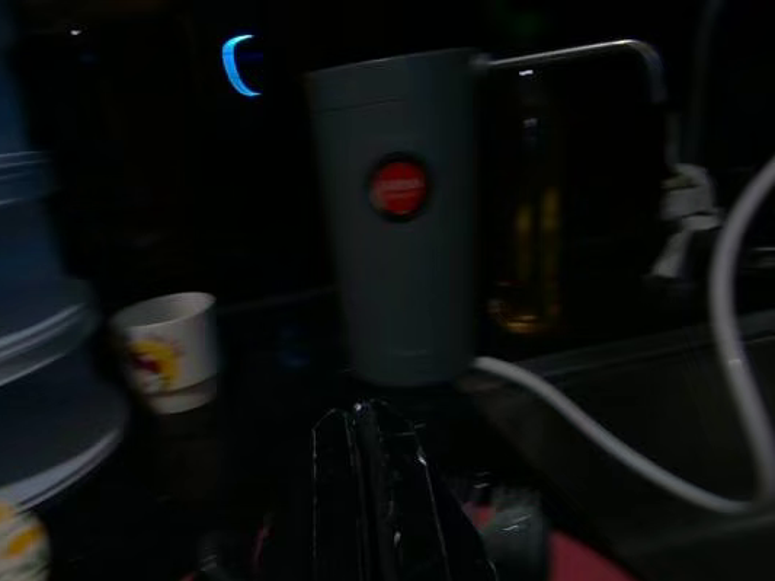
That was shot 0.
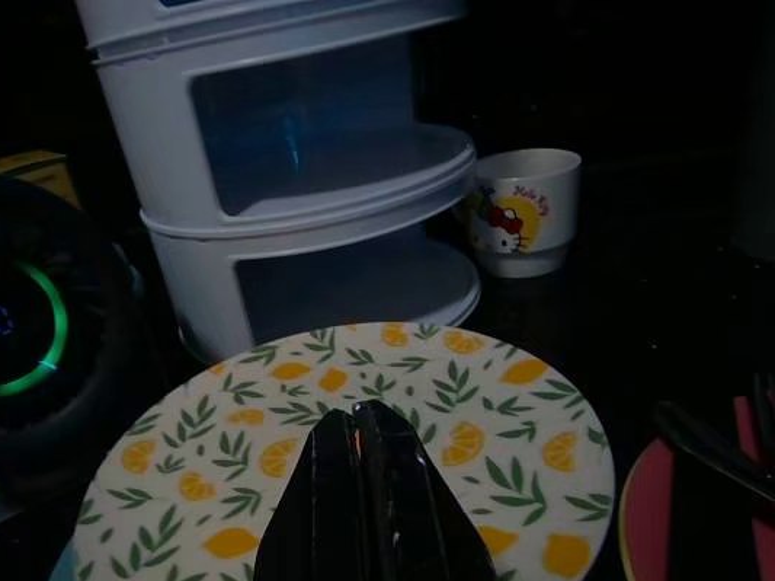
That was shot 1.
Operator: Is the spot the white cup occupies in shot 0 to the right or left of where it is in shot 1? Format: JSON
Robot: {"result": "left"}
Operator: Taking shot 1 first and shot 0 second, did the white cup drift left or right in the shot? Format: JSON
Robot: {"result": "left"}
